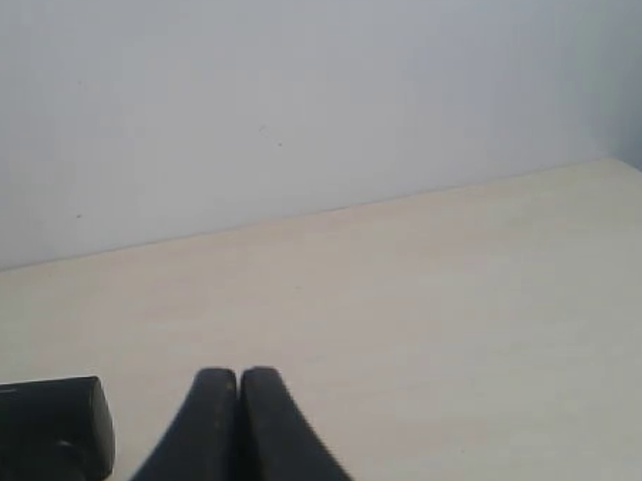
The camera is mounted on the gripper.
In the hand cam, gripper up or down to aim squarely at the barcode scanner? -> down
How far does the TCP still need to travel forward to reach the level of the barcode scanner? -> 8.8 inches
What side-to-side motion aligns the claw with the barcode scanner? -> left 4.4 inches
